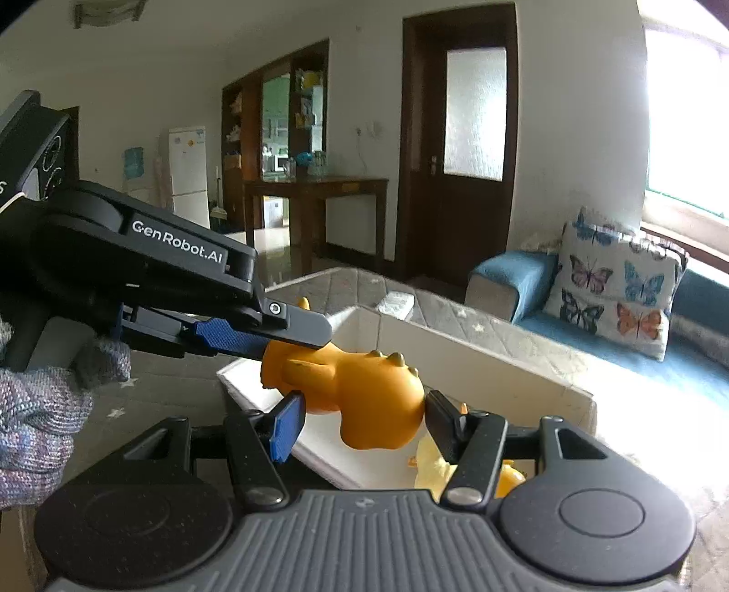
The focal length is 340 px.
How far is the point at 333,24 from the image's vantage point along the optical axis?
218.8cm

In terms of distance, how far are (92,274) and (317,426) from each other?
0.847 ft

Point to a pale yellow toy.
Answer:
(431, 460)

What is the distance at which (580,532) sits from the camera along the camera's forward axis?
4.0 centimetres

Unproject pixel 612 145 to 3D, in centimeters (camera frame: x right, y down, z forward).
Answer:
(133.3, -90.5, 127.6)

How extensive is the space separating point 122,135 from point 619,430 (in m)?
4.841

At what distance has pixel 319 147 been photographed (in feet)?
9.684

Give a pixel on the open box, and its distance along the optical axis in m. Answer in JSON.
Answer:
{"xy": [477, 364], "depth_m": 0.321}

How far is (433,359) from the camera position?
0.353m

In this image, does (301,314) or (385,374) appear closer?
(385,374)

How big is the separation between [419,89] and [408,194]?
2.704ft

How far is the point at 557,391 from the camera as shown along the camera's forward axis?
0.270 meters

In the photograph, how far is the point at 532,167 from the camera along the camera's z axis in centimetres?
164.3

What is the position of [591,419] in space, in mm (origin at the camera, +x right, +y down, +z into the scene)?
(197, 91, 235)

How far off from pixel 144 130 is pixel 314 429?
4585 mm

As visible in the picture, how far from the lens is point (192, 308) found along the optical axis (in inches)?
4.82

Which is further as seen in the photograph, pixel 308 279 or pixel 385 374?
pixel 308 279

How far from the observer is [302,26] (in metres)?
2.398

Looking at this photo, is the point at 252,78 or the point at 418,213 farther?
the point at 252,78

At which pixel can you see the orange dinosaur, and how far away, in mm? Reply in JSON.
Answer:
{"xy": [379, 401], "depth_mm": 125}
